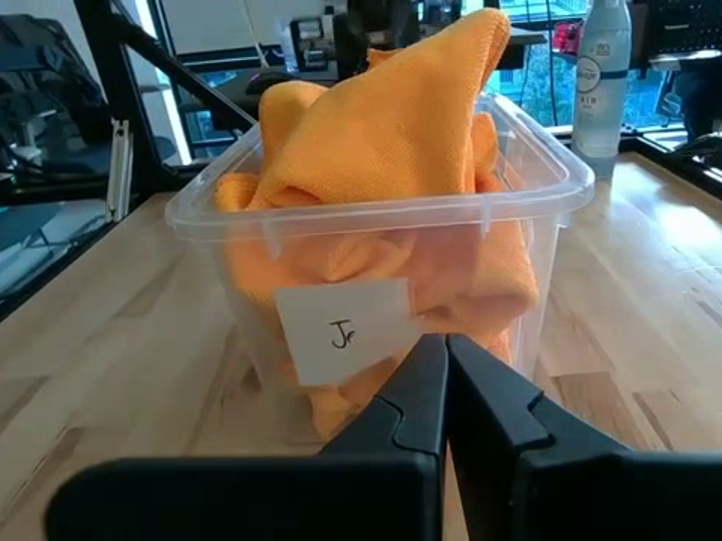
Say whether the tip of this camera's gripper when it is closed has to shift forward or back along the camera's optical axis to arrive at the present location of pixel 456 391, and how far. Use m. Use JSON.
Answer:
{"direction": "back", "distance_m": 0.022}

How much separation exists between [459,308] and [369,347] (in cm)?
4.8

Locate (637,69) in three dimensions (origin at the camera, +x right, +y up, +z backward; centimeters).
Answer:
(130.0, 94.7, -218.5)

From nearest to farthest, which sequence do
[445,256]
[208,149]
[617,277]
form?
[445,256]
[617,277]
[208,149]

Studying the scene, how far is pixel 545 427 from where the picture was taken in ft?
0.21

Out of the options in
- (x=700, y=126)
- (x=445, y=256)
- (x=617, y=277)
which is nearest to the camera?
(x=445, y=256)

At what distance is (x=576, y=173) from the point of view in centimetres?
20.2

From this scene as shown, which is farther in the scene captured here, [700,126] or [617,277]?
[700,126]

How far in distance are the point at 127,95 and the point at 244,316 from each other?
0.59 m

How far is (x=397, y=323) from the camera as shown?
0.23 meters

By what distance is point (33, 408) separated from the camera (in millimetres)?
345

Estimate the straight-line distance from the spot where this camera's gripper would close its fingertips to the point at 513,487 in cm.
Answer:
4.9

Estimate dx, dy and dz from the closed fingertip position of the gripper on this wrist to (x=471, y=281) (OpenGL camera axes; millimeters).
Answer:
(29, 14, -103)

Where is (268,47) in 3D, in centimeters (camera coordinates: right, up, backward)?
(-59.1, 144.6, -321.9)

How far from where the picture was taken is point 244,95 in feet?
3.67

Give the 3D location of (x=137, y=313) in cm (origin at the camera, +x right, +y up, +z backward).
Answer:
(-19.4, -3.8, -44.4)

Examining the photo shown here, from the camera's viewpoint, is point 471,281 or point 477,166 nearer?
point 471,281

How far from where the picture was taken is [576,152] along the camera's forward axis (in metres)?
0.62

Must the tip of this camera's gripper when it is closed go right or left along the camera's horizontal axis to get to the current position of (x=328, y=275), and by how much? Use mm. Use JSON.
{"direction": "left", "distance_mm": 34}

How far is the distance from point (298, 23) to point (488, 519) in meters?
0.54

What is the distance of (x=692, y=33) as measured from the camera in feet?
6.65

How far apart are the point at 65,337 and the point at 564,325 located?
15.80 inches

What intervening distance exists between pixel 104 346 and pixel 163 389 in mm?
91

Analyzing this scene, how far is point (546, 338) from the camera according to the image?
1.118ft

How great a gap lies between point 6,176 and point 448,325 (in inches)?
32.40

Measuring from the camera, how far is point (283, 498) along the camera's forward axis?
0.04 metres

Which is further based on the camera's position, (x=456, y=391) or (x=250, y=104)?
(x=250, y=104)
